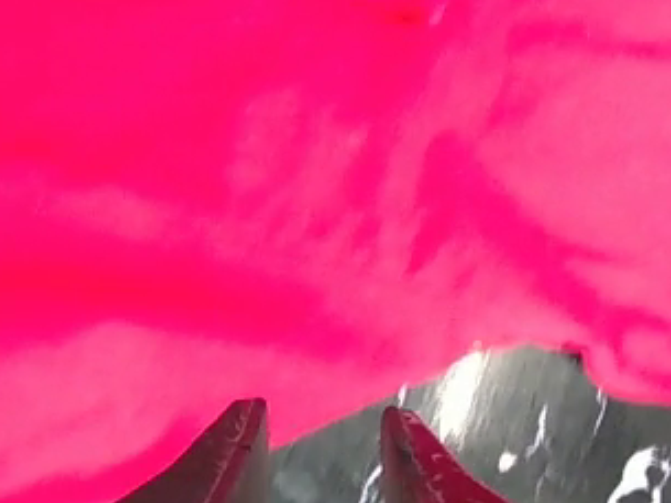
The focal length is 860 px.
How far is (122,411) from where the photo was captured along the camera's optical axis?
230mm

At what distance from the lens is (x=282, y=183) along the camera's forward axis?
22.4 centimetres

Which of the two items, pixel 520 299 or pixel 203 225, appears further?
pixel 520 299

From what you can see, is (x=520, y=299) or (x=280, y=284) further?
(x=520, y=299)

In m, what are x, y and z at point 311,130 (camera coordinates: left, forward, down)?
(0.006, 0.222, -0.030)

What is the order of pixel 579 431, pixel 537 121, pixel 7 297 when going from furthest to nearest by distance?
pixel 579 431 → pixel 537 121 → pixel 7 297

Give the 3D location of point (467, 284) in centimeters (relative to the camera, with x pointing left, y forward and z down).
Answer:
(-3.8, 24.8, 1.0)

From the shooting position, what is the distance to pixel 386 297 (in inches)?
9.59

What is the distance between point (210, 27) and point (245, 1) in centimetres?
1.0

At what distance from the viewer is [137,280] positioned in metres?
0.219

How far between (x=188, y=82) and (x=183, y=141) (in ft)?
0.047

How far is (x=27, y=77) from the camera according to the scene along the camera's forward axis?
199 millimetres

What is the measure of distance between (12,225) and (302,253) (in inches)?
2.90

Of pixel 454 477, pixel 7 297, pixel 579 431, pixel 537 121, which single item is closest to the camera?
pixel 454 477

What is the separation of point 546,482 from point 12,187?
201 mm

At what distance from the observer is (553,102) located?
0.241m

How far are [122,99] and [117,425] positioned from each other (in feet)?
0.285

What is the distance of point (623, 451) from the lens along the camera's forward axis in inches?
11.87

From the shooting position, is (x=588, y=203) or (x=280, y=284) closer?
(x=280, y=284)

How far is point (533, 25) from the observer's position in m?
0.231

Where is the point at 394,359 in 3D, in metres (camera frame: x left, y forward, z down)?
(-0.017, 0.251, 0.032)

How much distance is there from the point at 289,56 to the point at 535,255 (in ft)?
0.312

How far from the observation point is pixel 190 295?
22.4cm
